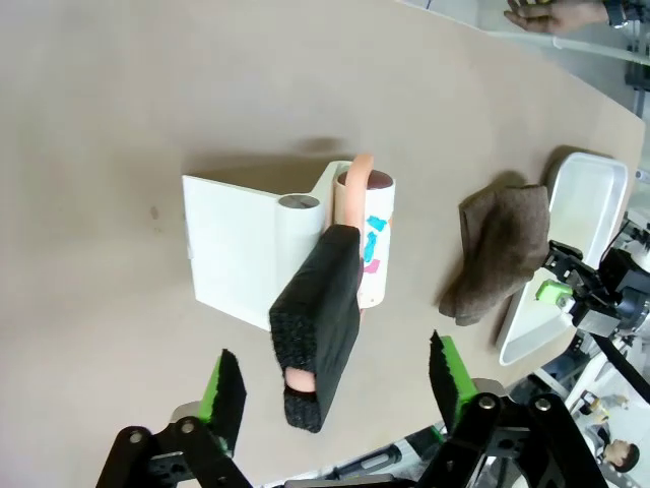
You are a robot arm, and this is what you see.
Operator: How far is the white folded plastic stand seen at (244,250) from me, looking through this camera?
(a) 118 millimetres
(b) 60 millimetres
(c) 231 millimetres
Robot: c
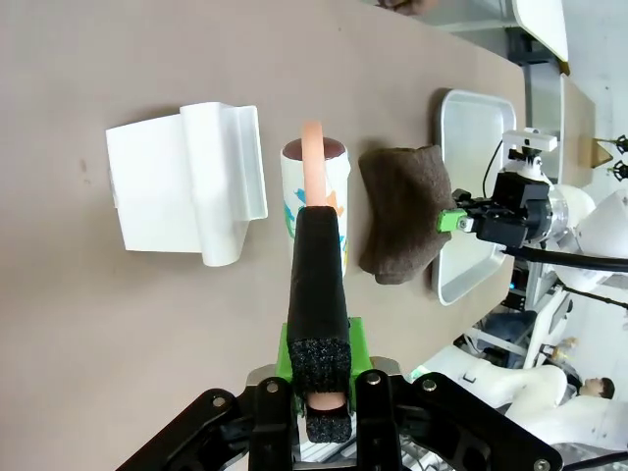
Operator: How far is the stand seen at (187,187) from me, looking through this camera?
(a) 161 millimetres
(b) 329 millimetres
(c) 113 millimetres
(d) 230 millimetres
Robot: d
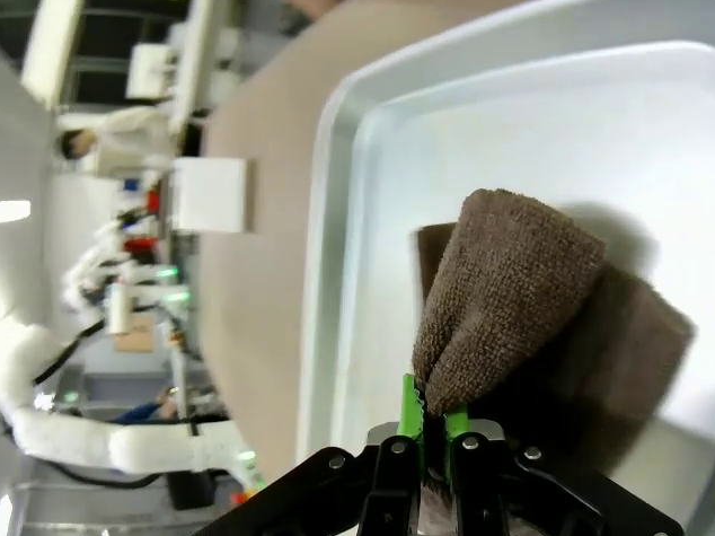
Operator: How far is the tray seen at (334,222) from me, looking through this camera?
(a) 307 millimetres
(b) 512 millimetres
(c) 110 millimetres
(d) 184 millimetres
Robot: a
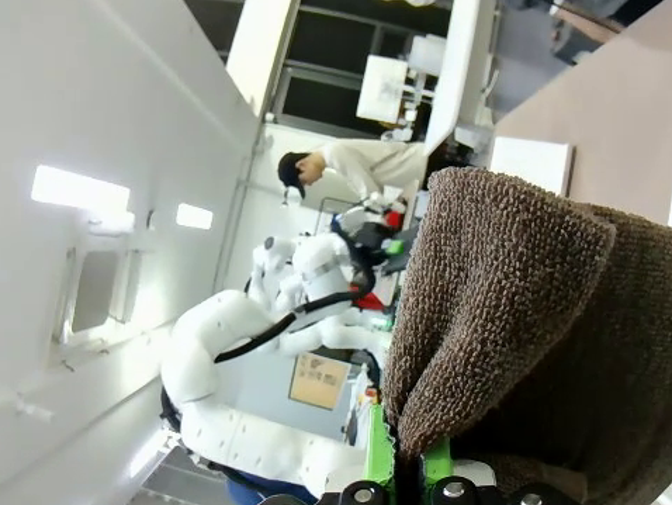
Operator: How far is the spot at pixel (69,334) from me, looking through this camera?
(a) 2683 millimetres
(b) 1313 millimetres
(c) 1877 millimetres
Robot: a
